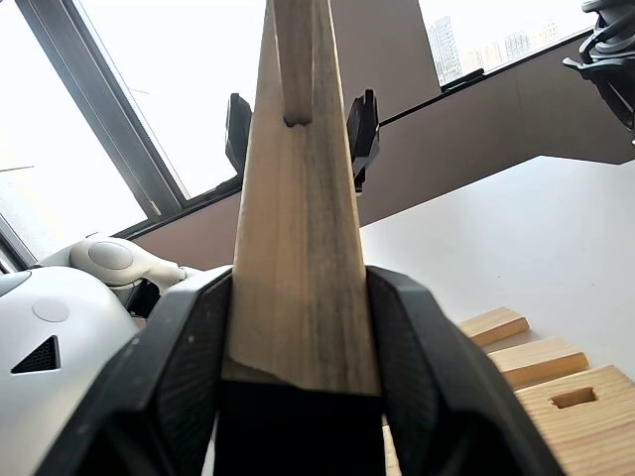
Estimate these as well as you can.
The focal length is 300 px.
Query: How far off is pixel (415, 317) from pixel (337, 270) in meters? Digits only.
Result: 0.031
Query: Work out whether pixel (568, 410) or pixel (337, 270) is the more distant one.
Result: pixel (568, 410)
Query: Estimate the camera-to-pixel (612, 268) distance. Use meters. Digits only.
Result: 0.391
